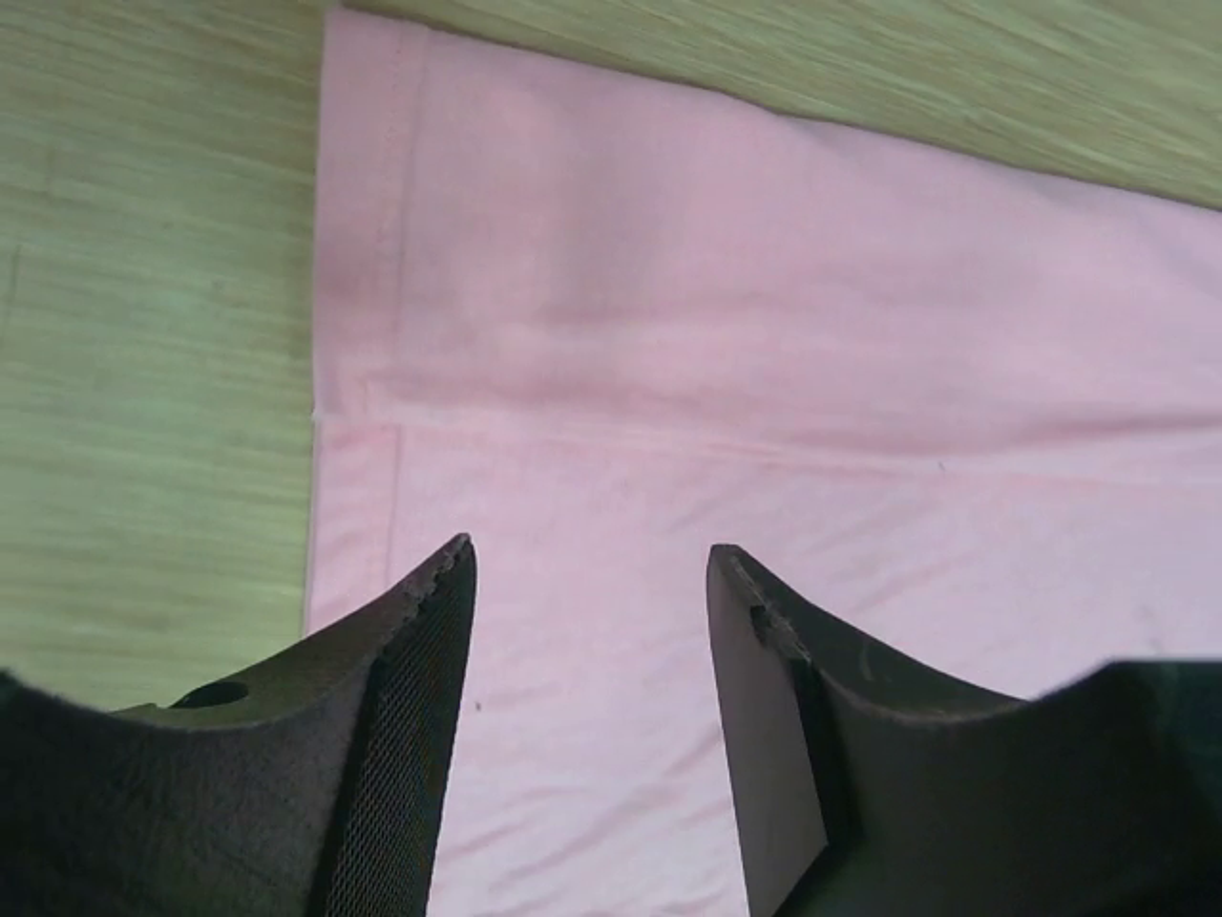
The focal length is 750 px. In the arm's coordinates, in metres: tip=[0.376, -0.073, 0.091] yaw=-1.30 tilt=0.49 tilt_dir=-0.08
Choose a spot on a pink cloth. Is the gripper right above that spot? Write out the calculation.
Pink cloth: pixel (638, 323)
Going straight down, the gripper lands at: (546, 406)
Error right in the picture ≈ 0.029 m
Error up in the picture ≈ 0.024 m
Picture right, in the arm's axes = (cos(yaw), sin(yaw)) = (cos(-1.30), sin(-1.30)) = (0.267, -0.964)
Picture up, in the arm's axes = (-sin(yaw), cos(yaw)) = (0.964, 0.267)
Move = error right · picture right + error up · picture up = 0.029 · (0.267, -0.964) + 0.024 · (0.964, 0.267) = (0.031, -0.022) m
Target = tip + move = (0.376, -0.073) + (0.031, -0.022) = (0.407, -0.095) m
Distance to move = √(0.031² + (-0.022)²) = 0.038 m
Lined up (within 0.02 m)? 0.038 ≥ 0.02, so no
